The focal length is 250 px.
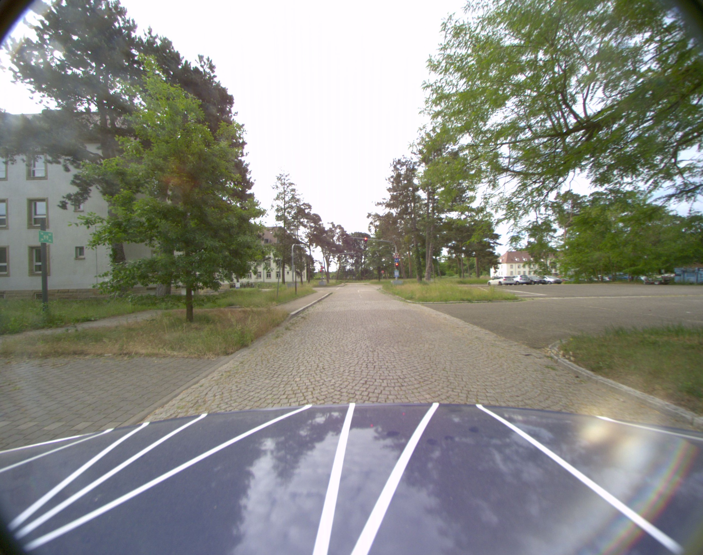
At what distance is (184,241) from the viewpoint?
6.85 m

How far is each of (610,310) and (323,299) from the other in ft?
54.5

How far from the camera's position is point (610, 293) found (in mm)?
18959

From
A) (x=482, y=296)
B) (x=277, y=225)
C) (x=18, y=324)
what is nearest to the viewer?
(x=18, y=324)

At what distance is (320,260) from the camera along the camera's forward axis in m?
55.3

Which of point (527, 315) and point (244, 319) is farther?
point (527, 315)

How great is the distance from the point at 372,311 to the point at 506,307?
7.35 meters

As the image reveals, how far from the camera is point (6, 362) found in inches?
201

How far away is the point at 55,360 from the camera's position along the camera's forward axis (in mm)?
5247

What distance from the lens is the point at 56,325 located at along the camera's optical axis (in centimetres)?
852

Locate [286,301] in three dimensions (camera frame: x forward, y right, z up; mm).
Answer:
(15879, -4287, -1355)

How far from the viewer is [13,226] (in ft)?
58.7

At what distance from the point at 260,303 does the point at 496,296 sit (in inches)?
560

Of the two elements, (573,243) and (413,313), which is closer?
(413,313)

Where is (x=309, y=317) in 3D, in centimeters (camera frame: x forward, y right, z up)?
(1089, -193, -163)

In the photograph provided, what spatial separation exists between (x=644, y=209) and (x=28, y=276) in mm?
31422

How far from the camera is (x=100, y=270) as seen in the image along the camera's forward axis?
58.6ft

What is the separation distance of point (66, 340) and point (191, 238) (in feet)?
12.3

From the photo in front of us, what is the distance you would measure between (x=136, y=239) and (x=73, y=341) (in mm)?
3260

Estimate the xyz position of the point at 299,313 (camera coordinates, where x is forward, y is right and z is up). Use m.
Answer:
(11.44, -2.48, -1.54)

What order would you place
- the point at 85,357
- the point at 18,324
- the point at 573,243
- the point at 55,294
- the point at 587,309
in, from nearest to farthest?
the point at 85,357 → the point at 18,324 → the point at 587,309 → the point at 55,294 → the point at 573,243

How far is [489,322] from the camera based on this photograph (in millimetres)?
8972

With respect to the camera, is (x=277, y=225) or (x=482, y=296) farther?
(x=277, y=225)
